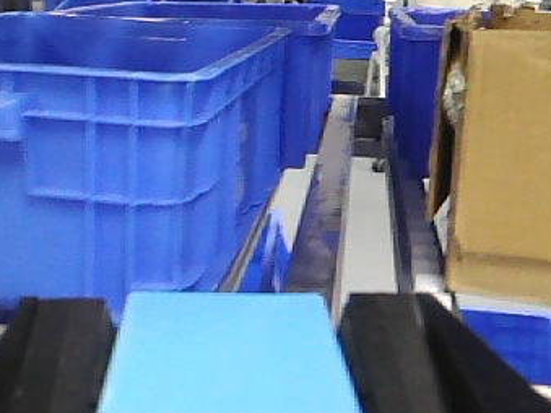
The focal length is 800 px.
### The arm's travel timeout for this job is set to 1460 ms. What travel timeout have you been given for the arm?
The arm's travel timeout is 1460 ms.

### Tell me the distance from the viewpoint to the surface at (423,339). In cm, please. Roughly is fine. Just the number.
11

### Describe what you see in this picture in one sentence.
A light blue block-like object sits between dark gripper fingers in the foreground, with large blue plastic bins on the left and in the background and a brown cardboard box on the right.

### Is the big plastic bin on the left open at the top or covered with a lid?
Open at the top

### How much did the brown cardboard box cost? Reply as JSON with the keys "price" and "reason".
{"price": null, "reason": "The price can't be told from the photo."}

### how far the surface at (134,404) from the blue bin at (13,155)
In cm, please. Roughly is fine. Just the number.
41

